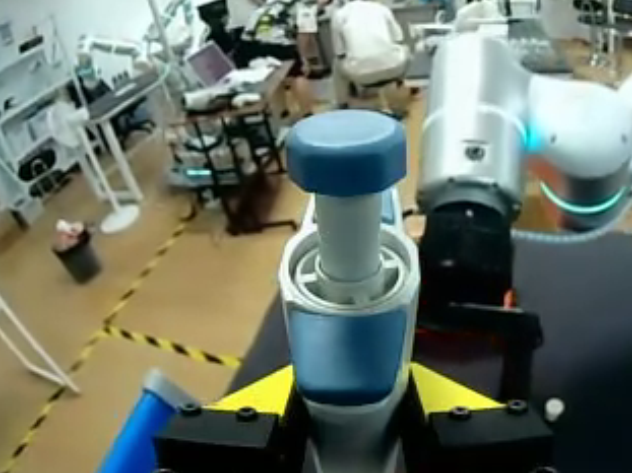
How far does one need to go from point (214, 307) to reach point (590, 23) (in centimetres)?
401.8

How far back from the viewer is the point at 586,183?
34.1 cm

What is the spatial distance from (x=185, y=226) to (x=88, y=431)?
1454 mm

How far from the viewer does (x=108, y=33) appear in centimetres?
453.5

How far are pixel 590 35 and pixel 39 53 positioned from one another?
6.287 meters

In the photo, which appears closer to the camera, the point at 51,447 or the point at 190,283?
the point at 51,447

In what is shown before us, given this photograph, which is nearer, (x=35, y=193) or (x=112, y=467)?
(x=112, y=467)

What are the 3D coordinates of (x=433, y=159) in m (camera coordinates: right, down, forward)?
(0.098, -0.064, 0.348)

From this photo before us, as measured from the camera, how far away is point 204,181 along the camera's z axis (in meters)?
2.809

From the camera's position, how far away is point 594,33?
3661mm

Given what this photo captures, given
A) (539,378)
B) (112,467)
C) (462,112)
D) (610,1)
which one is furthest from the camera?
(610,1)

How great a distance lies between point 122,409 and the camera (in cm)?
160.3

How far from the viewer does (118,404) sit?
5.337ft

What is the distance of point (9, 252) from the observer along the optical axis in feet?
10.179

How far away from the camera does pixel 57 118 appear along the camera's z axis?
2442 millimetres

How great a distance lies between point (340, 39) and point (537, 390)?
114.08 inches

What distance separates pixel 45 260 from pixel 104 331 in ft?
4.072

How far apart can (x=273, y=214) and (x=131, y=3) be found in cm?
434.5

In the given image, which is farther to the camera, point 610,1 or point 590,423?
point 610,1

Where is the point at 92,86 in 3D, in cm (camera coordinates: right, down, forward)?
(-161.7, -103.6, 265.3)

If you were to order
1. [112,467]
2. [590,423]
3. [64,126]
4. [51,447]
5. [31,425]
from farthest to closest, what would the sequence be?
1. [64,126]
2. [31,425]
3. [51,447]
4. [590,423]
5. [112,467]

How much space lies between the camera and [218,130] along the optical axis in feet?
9.342

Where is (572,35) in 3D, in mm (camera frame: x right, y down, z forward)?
(2968, -2332, 3996)
